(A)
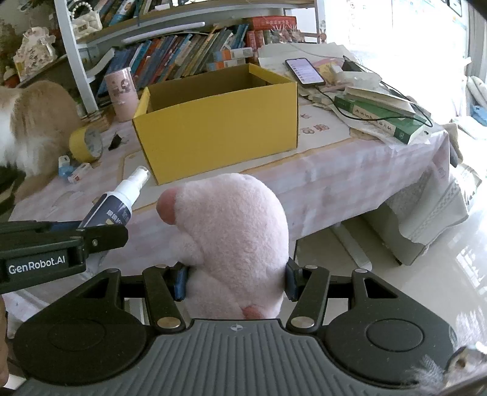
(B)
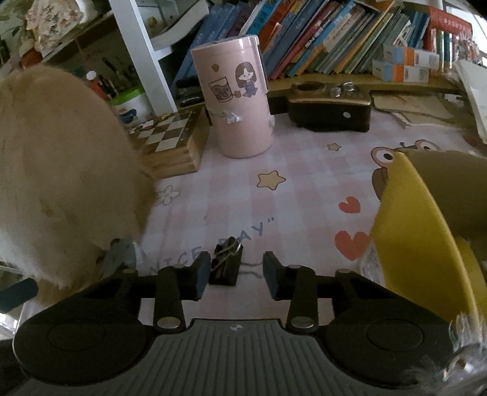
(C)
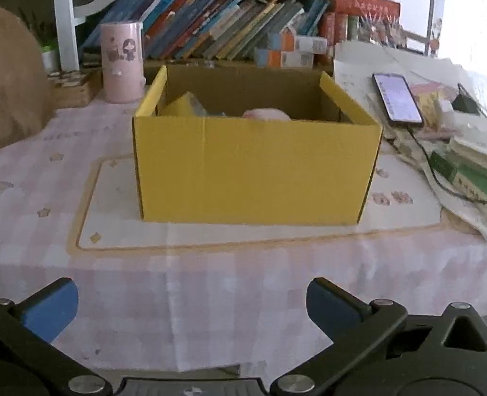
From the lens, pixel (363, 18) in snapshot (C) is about 856 millimetres away.
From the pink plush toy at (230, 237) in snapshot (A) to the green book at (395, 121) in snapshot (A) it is 483 millimetres.
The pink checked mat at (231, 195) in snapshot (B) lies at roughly 276 millimetres from the camera.
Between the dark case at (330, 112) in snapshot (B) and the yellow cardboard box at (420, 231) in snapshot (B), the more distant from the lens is the dark case.
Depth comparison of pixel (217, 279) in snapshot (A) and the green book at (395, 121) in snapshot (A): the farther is the green book at (395, 121) in snapshot (A).
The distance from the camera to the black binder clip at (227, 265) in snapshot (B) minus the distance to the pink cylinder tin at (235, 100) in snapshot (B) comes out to -62 millimetres.
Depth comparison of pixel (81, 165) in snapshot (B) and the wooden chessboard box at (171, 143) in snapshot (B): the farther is the wooden chessboard box at (171, 143) in snapshot (B).
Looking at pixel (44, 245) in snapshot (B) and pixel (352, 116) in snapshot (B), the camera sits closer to pixel (44, 245) in snapshot (B).
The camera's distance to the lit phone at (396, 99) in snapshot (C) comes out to 648 millimetres.
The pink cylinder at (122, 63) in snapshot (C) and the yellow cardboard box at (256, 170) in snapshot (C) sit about 454 millimetres from each other.
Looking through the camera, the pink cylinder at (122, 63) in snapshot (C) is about 640 millimetres away.
